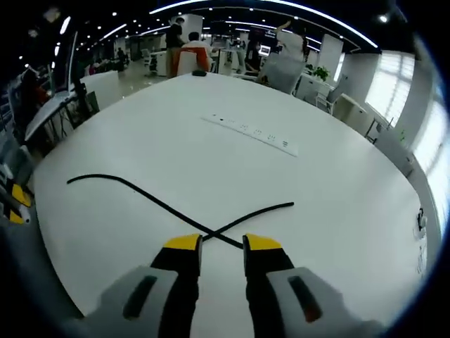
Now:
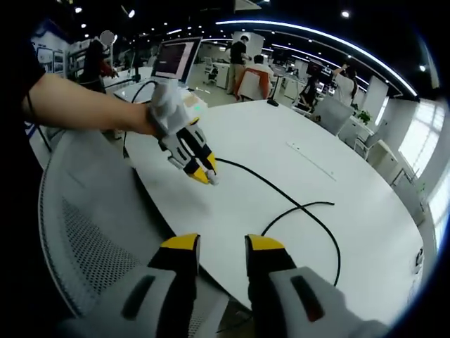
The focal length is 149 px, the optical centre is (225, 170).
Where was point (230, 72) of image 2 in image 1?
[167, 58]
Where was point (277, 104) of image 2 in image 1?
[205, 74]
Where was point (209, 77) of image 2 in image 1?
[150, 69]
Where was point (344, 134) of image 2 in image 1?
[301, 93]
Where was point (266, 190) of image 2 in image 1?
[150, 215]
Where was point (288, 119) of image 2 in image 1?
[218, 86]
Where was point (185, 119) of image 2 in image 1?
out of view
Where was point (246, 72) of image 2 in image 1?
[181, 52]
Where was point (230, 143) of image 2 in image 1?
[118, 145]
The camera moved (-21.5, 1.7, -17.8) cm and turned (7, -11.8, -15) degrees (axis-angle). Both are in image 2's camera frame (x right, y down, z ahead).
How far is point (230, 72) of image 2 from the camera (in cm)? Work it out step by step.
Same point in image 1: (167, 58)
Lens distortion: too large to triangulate
Depth ≈ 346.1 cm
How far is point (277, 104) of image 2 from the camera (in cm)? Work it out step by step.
Same point in image 1: (205, 74)
Lens distortion: too large to triangulate
Depth ≈ 105.1 cm
